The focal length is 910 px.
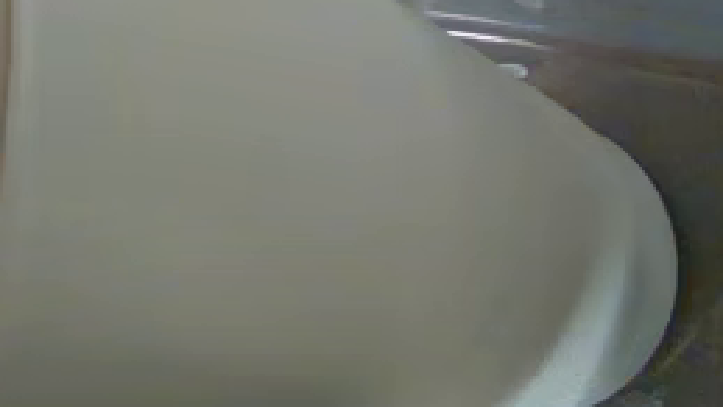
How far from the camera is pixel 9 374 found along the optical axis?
6.9cm

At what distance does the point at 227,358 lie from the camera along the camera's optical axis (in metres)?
0.086

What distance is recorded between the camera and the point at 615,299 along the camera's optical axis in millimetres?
169

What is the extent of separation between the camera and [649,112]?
20.6 cm

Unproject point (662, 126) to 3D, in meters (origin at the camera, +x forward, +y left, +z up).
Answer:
(0.204, -0.068, 0.017)

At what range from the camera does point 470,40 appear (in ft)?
0.752

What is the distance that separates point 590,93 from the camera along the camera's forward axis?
0.700ft

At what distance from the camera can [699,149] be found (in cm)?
20.0

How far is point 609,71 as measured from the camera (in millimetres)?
211

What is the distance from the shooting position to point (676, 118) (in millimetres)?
202
